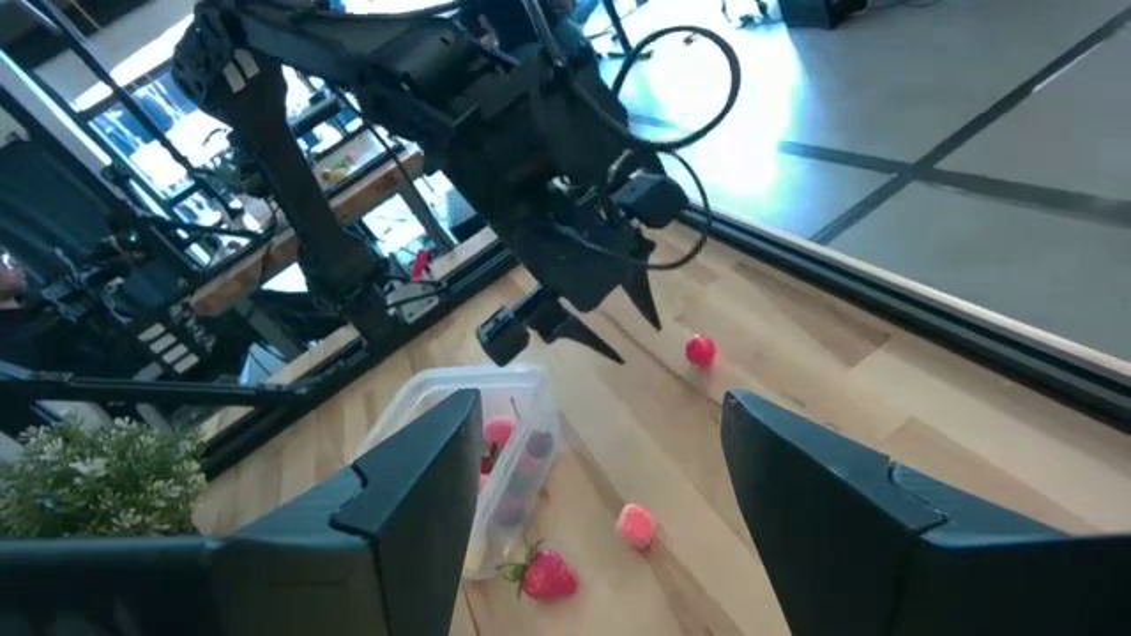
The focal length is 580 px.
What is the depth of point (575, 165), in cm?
33.0
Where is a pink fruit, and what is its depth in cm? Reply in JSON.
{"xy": [633, 522], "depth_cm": 36.7}
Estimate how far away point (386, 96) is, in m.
0.343
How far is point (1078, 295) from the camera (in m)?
1.257
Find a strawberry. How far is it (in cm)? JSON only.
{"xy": [543, 575], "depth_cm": 36.7}
